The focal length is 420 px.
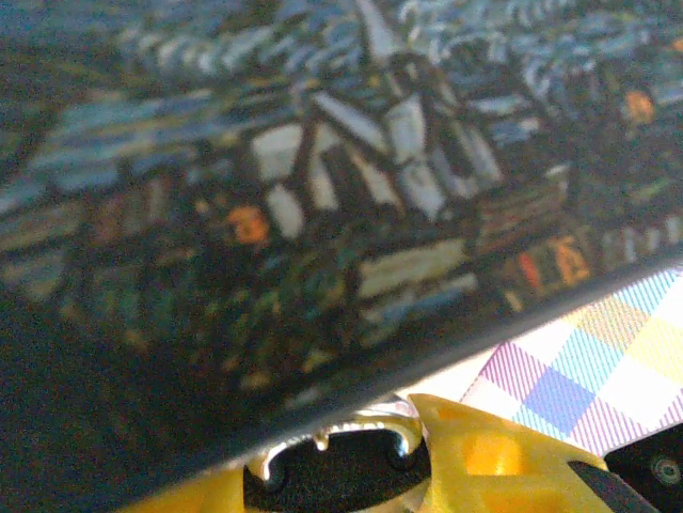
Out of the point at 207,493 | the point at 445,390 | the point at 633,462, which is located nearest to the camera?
the point at 207,493

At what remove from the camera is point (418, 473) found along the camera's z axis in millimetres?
70

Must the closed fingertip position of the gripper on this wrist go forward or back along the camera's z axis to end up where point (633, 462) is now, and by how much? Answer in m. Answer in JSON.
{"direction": "forward", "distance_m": 0.054}

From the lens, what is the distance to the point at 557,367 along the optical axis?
77.4 centimetres

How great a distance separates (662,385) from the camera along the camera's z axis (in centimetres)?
69.2

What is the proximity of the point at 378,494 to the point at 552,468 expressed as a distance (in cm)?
2.7

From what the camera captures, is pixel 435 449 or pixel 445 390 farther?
pixel 445 390

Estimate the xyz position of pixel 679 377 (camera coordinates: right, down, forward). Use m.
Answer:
(0.569, 0.198, 0.687)

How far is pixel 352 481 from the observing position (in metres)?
0.069

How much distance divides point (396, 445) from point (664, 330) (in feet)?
2.857

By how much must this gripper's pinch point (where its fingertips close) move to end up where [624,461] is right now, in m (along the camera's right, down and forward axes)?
(0.105, 0.039, 0.058)

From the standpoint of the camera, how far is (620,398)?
2.329 ft

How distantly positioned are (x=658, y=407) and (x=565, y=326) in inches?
7.37

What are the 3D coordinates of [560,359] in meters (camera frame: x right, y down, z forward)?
(0.421, 0.190, 0.777)

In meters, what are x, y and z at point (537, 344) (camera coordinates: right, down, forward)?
(0.391, 0.168, 0.806)

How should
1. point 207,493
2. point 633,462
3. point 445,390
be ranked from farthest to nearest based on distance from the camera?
point 445,390, point 633,462, point 207,493

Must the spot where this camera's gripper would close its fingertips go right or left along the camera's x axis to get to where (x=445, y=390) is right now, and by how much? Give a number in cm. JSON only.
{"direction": "right", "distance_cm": 18.0}

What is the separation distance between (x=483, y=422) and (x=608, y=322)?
33.42 inches

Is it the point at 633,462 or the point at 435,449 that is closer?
the point at 435,449

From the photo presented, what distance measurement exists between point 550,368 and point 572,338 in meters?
0.071

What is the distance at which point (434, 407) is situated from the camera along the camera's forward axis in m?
0.081

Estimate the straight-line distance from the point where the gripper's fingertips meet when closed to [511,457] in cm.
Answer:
3.7

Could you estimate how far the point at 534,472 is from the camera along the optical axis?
6.1 centimetres

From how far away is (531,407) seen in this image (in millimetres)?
762

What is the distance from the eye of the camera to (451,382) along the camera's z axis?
2.256 feet
